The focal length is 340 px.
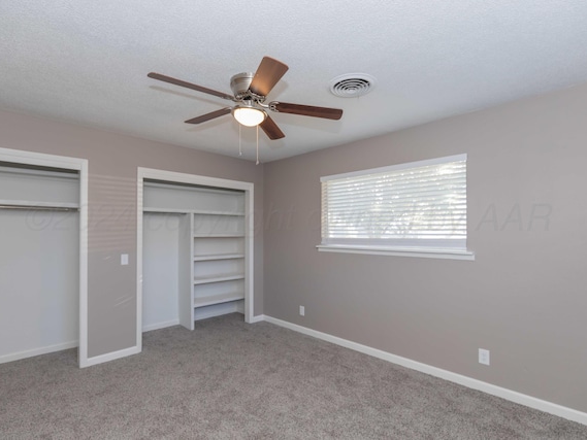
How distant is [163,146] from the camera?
13.0 feet

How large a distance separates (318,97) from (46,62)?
1.81 metres

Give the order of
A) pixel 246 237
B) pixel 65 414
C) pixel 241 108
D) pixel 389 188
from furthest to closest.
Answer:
pixel 246 237 > pixel 389 188 > pixel 65 414 > pixel 241 108

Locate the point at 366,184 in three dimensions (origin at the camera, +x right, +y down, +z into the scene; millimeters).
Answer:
(811, -390, 3786)

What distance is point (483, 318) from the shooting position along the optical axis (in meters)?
2.88

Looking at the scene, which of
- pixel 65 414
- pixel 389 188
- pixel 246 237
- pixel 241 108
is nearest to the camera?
pixel 241 108

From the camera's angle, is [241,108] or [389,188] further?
[389,188]

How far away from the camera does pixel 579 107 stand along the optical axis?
2.45 metres

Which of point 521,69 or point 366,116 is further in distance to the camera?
point 366,116

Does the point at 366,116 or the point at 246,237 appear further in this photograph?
the point at 246,237

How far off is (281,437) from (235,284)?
3.22 m

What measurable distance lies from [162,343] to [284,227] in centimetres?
211

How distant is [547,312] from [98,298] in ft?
13.1

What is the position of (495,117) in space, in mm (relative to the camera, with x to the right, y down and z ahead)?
(1666, -843, 2830)

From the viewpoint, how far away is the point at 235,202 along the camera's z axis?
209 inches

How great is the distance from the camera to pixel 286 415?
249 centimetres

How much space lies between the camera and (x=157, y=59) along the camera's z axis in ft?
6.73

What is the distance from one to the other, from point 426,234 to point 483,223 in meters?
0.51

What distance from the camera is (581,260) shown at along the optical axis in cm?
243

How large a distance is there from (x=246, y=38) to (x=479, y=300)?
2696mm

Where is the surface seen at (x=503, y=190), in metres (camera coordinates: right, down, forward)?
(1.71, -0.24, 2.79)

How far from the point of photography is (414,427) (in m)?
2.36

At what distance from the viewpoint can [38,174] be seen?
353 cm
